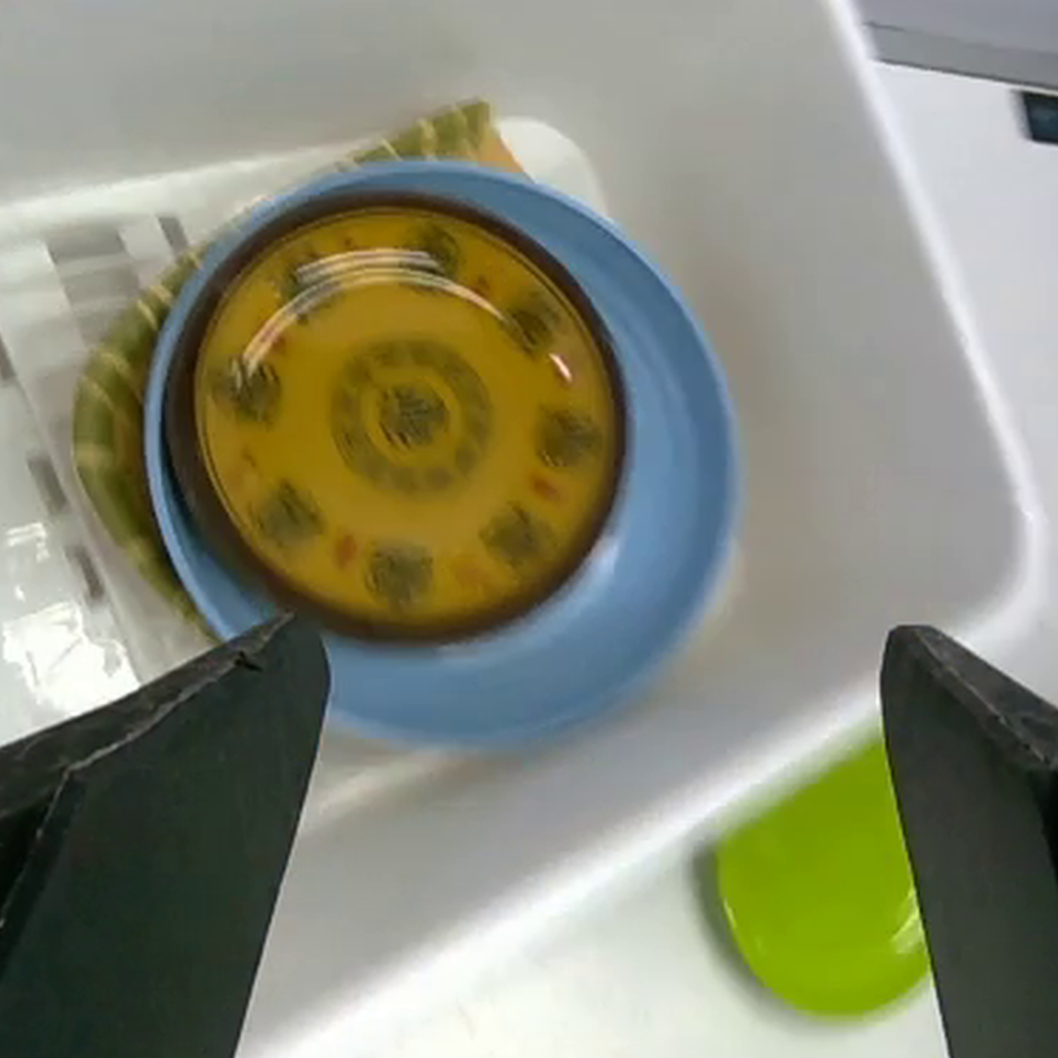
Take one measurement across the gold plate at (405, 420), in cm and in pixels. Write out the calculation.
True span ≈ 14.8 cm
Edge pixels: (191, 320), (610, 512)
Apparent span = √((610 - 191)² + (512 - 320)²) = 461 px
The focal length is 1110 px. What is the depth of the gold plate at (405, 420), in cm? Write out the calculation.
Distance from the camera = focal length × true span / apparent span = 1110 × 14.8 / 461 = 35.6 cm
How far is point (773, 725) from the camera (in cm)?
32.9
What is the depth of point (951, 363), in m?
0.381
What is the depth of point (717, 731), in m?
0.343
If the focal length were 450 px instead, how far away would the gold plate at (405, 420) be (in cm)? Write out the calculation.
Distance from the camera = focal length × true span / apparent span = 450 × 14.8 / 461 = 14.4 cm
